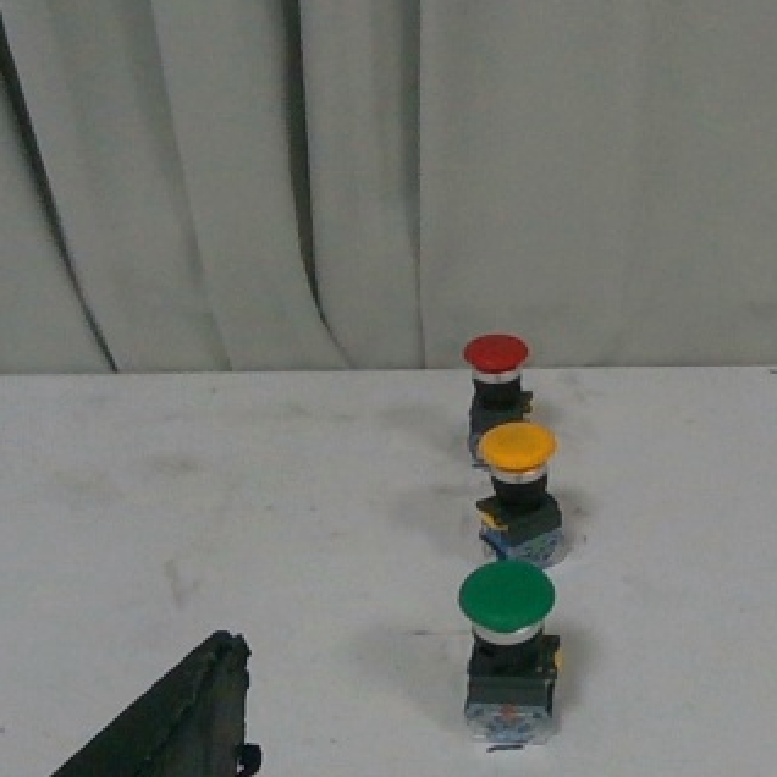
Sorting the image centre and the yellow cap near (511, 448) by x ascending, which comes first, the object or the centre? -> The centre.
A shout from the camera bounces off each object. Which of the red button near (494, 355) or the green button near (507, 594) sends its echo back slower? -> The red button.
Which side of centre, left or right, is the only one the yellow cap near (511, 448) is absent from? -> Left.
